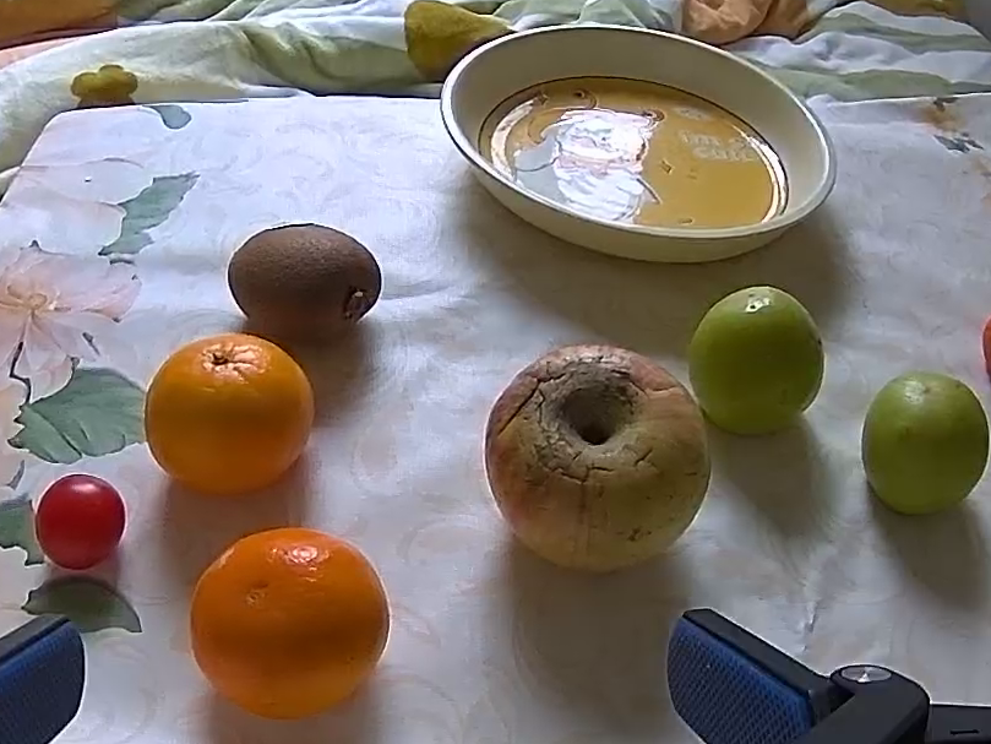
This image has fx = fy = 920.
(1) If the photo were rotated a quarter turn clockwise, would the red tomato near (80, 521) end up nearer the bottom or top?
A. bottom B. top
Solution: B
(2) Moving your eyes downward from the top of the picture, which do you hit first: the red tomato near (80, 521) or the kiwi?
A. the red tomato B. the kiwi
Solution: B
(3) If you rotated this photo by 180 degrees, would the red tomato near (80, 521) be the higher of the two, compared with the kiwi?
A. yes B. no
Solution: A
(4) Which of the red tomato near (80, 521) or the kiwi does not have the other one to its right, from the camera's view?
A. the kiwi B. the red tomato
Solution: A
